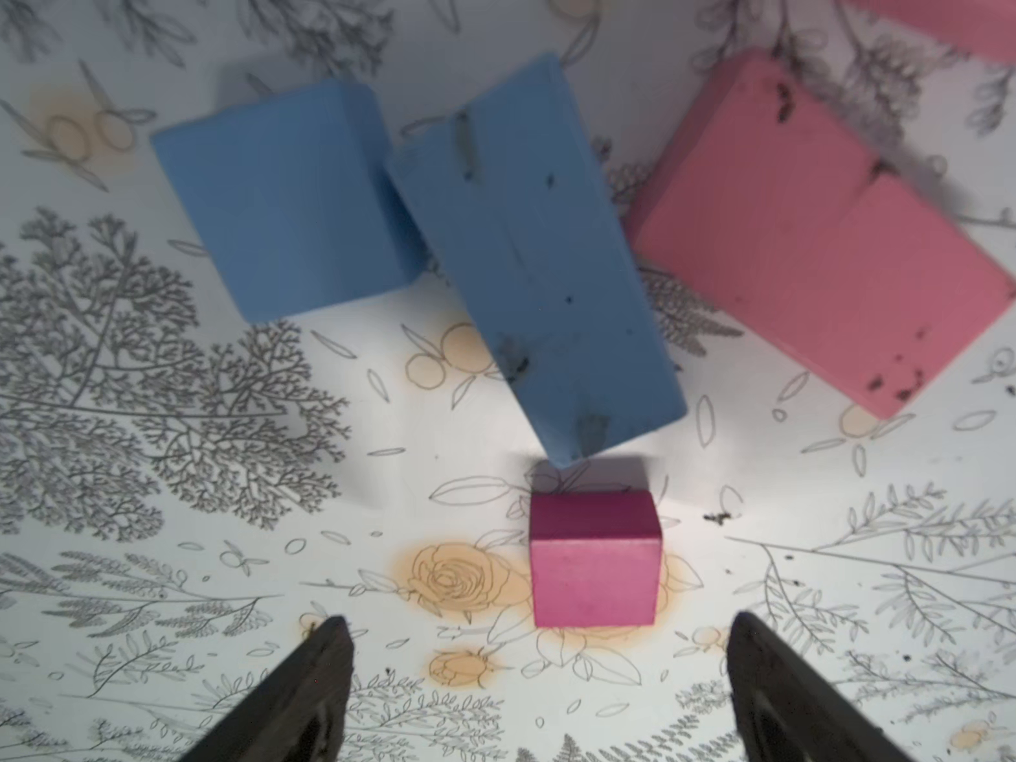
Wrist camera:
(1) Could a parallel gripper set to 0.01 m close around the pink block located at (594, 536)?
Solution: No.
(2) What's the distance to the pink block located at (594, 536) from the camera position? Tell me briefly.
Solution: The depth of the pink block located at (594, 536) is 0.097 m.
